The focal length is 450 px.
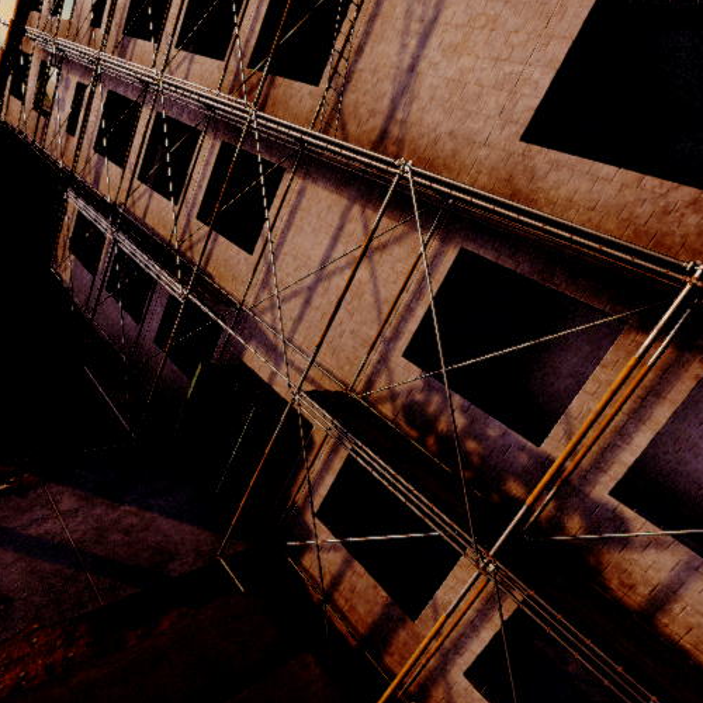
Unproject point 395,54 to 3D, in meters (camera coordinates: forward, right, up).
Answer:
(9.38, 0.82, 5.74)

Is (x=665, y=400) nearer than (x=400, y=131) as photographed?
Yes

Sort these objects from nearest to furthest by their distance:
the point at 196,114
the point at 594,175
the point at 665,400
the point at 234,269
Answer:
the point at 665,400
the point at 594,175
the point at 234,269
the point at 196,114

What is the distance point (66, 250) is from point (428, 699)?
1991 cm

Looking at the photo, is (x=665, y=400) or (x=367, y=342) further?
(x=367, y=342)

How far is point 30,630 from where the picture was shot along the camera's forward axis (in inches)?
242

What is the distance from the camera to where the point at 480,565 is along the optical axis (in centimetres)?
564

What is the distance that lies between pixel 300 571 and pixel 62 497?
5.10 metres

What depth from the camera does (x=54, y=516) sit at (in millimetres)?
8067

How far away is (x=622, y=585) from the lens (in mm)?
6199

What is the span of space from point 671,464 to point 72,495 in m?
14.9

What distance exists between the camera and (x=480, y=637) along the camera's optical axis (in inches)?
284

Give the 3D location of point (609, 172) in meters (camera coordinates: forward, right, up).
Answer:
(6.92, 3.68, 2.54)

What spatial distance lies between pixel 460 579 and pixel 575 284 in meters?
5.16

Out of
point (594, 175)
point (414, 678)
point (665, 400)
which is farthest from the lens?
point (414, 678)

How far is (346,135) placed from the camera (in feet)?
32.7

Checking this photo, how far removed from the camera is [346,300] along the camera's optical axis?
31.3 ft

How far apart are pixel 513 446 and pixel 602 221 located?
3.57 meters

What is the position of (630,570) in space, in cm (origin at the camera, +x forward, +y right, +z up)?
(617, 385, -305)

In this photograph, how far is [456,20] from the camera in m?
8.66

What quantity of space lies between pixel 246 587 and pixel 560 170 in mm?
9289

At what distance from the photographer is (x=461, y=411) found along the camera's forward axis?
7829mm

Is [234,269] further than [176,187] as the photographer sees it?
No
